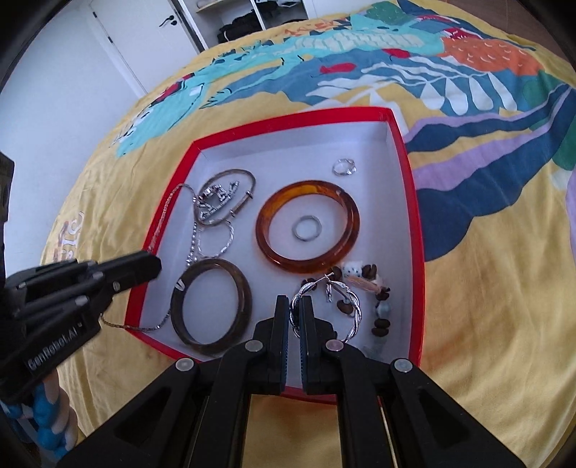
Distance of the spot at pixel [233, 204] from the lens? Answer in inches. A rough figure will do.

8in

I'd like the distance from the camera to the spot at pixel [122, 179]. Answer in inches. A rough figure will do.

12in

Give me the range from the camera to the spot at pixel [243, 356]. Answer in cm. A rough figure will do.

7cm

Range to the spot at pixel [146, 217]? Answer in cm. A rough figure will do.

24cm

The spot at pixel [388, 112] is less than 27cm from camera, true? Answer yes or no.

Yes

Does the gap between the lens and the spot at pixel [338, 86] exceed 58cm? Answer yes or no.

No

